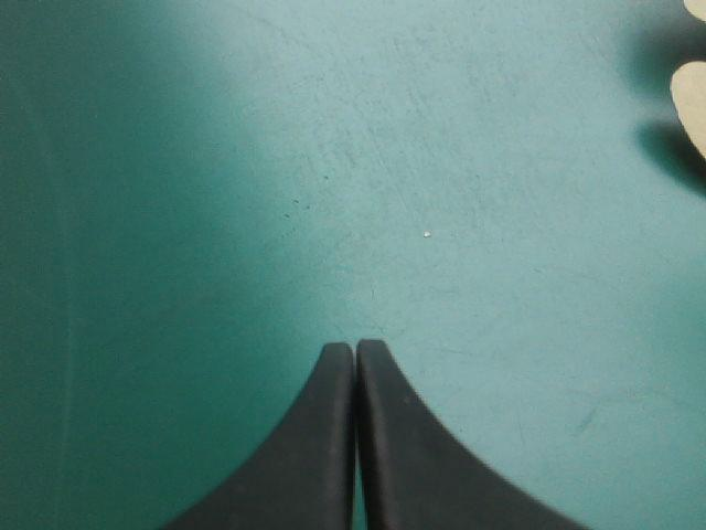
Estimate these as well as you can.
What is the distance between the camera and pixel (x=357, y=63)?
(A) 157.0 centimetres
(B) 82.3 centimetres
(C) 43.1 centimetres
C
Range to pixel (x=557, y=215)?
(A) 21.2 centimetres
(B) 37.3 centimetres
B
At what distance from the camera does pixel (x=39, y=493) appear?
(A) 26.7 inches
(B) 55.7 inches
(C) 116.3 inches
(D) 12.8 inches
D
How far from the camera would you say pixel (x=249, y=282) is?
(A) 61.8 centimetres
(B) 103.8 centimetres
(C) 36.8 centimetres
C
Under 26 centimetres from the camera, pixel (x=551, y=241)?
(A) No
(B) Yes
A
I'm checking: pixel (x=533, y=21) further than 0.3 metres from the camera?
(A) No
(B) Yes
B
